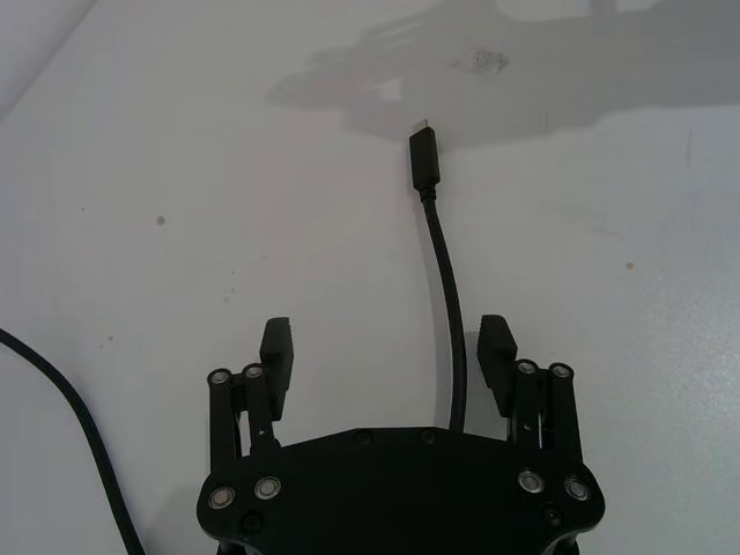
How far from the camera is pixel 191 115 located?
27.0 cm

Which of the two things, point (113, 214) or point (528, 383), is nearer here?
point (528, 383)

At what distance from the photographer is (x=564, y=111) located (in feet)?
0.672

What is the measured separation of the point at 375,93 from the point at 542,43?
0.086m

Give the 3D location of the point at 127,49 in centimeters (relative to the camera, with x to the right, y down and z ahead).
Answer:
(-16.7, -16.0, 31.3)

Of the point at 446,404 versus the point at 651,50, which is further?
the point at 651,50

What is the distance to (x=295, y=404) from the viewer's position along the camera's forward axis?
0.191 m

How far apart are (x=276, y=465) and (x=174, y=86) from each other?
0.263m

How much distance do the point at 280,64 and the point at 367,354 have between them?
0.183m

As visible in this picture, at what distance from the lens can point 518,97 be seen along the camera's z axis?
0.701 feet

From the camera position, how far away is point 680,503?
0.143 meters

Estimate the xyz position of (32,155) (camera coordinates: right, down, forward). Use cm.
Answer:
(-22.0, -8.1, 29.4)

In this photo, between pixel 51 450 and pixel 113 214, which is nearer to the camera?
pixel 51 450

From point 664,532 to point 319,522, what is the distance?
117 mm

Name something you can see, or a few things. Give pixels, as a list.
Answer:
- data cable (445, 266)

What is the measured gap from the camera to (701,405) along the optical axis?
0.151m

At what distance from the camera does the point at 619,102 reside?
7.86 inches

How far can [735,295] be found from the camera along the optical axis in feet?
0.528
